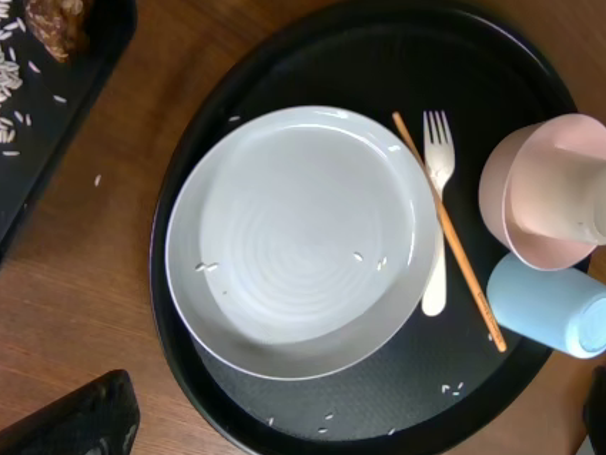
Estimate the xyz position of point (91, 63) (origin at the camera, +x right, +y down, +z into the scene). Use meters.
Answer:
(-0.113, -0.089, 0.268)

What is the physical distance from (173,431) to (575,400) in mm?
402

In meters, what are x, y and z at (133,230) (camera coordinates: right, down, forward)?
(-0.102, 0.002, 0.298)

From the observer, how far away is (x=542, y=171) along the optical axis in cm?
31.4

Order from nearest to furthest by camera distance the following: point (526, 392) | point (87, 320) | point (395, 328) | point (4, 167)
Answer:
point (4, 167), point (87, 320), point (395, 328), point (526, 392)

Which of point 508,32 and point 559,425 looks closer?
point 508,32

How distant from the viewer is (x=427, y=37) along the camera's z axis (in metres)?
0.318

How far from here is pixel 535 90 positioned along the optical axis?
0.348 meters

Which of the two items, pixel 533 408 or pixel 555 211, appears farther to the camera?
pixel 533 408

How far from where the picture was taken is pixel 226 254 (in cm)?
31.4

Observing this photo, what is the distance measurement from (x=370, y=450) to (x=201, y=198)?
0.823 ft

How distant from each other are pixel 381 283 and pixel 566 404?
0.926ft

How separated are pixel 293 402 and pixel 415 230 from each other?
0.161 m

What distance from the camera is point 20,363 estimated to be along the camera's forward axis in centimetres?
29.8

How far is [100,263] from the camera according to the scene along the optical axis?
0.297 metres

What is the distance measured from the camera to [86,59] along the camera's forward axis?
266mm

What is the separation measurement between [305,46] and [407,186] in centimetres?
11.8

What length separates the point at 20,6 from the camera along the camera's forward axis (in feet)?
0.833

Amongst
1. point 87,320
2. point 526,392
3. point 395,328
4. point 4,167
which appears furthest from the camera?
point 526,392

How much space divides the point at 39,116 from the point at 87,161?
0.106 feet

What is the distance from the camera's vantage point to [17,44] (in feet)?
0.845

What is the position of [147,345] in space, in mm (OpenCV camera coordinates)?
(-100, 77, 317)

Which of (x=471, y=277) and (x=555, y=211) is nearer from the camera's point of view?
(x=555, y=211)
